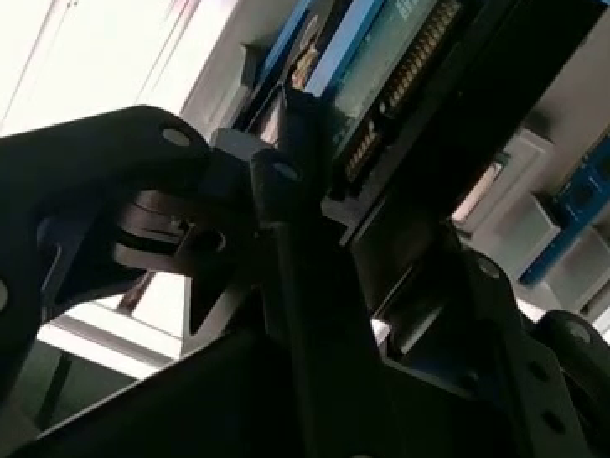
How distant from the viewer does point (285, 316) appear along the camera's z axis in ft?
0.269

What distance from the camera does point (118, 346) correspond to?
341 millimetres

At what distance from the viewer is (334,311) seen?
0.284 ft

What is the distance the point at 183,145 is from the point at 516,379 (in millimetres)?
61

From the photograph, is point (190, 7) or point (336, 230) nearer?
point (336, 230)

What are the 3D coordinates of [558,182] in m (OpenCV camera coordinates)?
(0.110, -0.020, 0.287)

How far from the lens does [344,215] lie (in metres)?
0.118

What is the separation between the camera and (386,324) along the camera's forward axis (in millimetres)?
128

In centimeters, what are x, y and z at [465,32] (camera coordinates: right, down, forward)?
(2.6, -3.2, 10.6)

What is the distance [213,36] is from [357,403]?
0.687 feet

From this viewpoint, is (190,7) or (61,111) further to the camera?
(61,111)

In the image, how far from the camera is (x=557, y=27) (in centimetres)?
10.2

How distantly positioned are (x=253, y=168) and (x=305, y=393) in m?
0.050

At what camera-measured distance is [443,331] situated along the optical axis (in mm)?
119

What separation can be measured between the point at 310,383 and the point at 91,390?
151.8 cm

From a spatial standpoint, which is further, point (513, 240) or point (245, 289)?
point (513, 240)

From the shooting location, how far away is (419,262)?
0.128m
